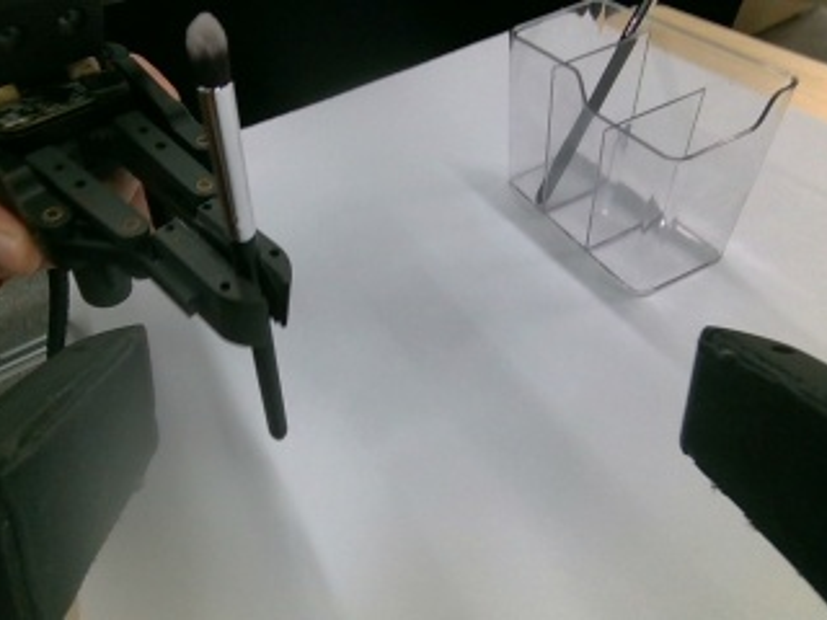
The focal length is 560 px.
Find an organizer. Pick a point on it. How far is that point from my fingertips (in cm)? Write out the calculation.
Where the fingertips would meet: at (410, 341), depth ≈ 11.2 cm
Organizer: at (647, 197), depth ≈ 25.3 cm
Forward = object depth - fingertip depth = 25.3 - 11.2 = 14.1 cm
Right of the fingertips ≈ 11.9 cm
Down from the fingertips ≈ -5.7 cm
Total distance = √(forward² + right² + down²) = √(14.1² + 11.9² + (-5.7)²) = 19.3 cm
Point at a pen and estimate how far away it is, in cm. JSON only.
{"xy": [626, 42], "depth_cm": 28.5}
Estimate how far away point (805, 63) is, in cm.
44.2
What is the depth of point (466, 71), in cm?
48.8
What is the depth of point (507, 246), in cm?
33.5
